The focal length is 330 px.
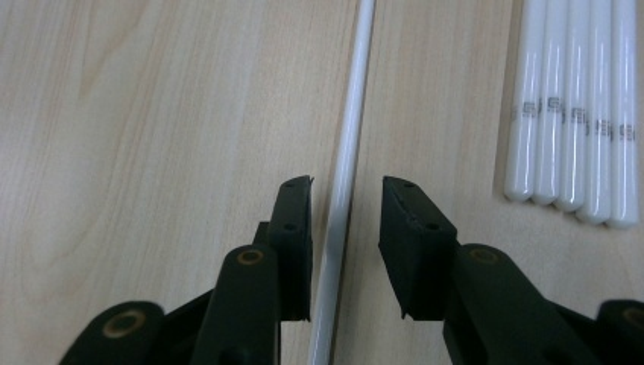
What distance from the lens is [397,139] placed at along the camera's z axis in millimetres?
121

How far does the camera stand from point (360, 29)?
128mm

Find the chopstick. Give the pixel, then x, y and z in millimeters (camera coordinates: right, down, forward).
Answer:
[345, 161], at (9, -8, 122)

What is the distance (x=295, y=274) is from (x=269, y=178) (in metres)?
0.056

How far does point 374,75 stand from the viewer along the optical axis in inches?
4.93

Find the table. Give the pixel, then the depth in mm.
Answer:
[154, 114], 131 mm

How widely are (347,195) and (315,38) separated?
63mm

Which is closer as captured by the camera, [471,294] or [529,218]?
[471,294]

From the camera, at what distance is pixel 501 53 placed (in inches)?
4.79

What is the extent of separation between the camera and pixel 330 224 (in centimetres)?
11.9

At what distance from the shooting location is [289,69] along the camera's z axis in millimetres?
129

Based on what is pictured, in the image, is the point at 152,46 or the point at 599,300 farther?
the point at 152,46

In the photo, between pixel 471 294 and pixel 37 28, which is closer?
pixel 471 294

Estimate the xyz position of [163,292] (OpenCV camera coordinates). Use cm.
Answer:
(-5.9, 4.1, 12.1)

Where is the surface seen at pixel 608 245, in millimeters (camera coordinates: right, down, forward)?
(97, 21, 110)

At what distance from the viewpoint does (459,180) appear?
117mm

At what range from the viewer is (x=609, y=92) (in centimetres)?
11.0

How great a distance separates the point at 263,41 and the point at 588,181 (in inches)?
4.96

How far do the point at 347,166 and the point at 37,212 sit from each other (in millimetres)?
123
